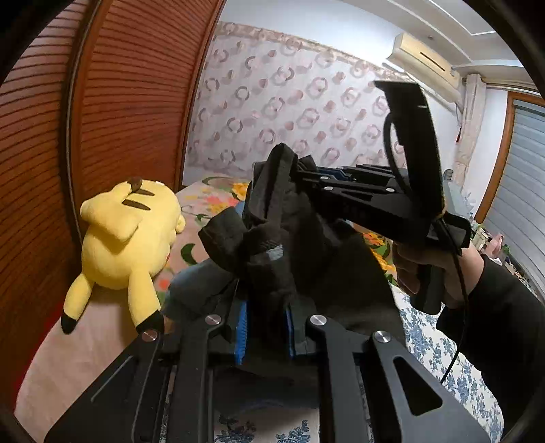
What distance separates point (93, 251) from the camera in centimetres?
32.9

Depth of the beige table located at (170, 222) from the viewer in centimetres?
not in frame

Point to the blue-and-white sheet, then give the depth in centimetres.
(429, 341), 26.3 centimeters

Point to the yellow plush toy.
(126, 245)

